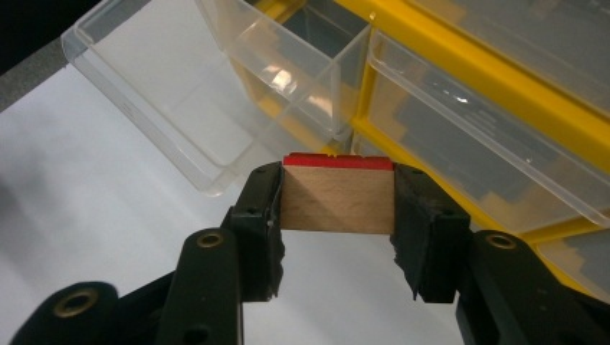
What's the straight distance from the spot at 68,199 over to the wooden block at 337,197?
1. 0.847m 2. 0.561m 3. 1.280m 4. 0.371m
4. 0.371m
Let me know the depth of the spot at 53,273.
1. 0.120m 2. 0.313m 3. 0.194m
2. 0.313m
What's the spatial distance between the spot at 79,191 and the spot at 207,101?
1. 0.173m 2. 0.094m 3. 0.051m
1. 0.173m
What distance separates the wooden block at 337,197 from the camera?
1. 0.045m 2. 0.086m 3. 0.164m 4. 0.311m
2. 0.086m
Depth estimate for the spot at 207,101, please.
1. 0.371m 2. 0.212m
1. 0.371m
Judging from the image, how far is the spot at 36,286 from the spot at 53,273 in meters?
0.019m.
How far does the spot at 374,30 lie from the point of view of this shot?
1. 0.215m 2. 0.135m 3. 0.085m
2. 0.135m
